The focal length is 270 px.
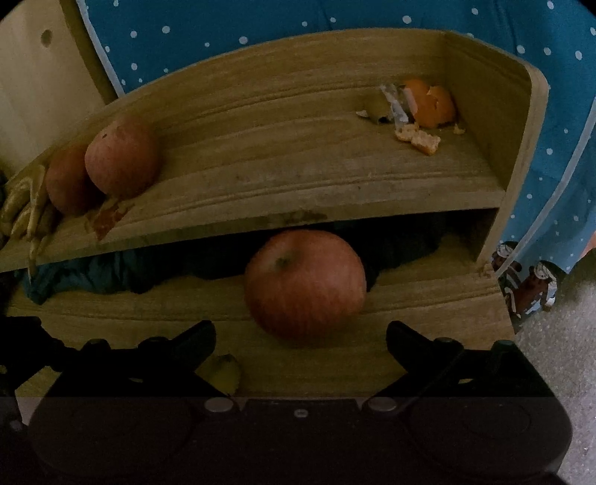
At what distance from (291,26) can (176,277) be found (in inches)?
8.73

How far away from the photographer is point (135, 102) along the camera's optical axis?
18.0 cm

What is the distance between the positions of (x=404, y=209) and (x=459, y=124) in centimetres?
8.9

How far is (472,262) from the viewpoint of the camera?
17.2cm

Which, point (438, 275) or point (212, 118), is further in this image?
point (212, 118)

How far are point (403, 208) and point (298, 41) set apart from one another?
0.451 ft

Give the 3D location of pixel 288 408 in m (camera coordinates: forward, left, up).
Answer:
(0.054, 0.003, -0.033)

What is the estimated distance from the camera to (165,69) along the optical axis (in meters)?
0.171

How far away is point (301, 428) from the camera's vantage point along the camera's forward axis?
47 mm

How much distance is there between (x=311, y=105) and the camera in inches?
7.50

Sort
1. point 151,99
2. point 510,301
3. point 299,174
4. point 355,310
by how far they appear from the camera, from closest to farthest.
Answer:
point 355,310 → point 299,174 → point 151,99 → point 510,301

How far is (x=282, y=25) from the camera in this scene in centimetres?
15.3

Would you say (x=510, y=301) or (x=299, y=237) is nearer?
(x=299, y=237)

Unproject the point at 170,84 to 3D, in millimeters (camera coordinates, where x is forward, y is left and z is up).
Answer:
(173, 104, 138)

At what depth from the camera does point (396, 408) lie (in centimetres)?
5.2

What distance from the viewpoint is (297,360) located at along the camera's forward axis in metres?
0.161

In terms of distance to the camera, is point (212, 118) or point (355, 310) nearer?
point (355, 310)

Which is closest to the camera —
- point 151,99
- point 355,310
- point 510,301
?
point 355,310

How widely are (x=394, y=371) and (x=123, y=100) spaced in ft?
0.959

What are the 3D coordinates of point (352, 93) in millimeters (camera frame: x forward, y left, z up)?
(180, -38, 122)

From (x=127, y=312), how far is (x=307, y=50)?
256mm

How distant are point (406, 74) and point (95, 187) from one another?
0.269 metres

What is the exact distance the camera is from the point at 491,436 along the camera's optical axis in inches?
1.42
